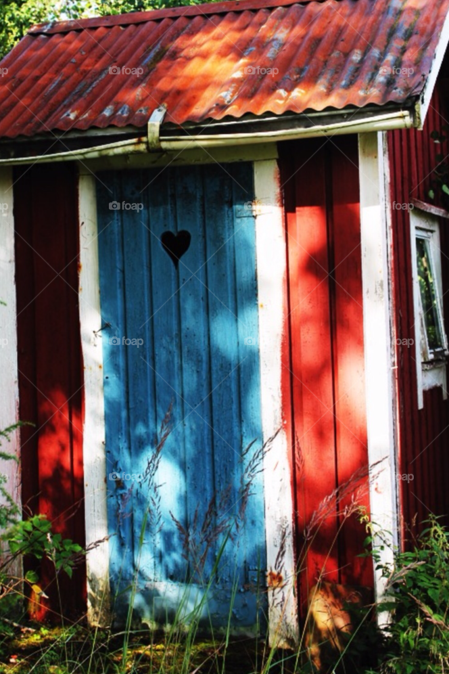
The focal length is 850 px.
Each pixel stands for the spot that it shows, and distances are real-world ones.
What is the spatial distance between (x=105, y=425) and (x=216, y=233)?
139 cm

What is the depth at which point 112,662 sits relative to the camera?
181 inches

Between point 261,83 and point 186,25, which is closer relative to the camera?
point 261,83

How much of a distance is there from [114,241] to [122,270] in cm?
18

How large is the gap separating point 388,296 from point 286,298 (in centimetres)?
59

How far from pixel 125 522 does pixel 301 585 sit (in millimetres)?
1138

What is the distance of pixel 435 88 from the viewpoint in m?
6.86

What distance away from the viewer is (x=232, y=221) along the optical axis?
5020 mm

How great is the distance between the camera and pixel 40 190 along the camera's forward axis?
213 inches

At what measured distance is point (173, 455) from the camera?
205 inches

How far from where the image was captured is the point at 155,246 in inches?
205

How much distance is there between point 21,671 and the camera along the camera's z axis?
4.46 metres

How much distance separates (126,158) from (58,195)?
0.55 m

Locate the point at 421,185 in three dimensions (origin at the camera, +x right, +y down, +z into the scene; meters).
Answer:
(1.48, -1.14, 6.36)

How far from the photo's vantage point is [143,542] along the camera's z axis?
5245 millimetres

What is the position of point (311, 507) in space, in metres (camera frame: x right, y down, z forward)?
(0.50, 0.97, 4.91)

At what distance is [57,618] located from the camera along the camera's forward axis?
538 cm

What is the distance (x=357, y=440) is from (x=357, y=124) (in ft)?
5.68

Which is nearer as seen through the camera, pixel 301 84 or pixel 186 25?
pixel 301 84

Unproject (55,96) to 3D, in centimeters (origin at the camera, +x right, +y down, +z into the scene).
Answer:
(-109, -155, 540)
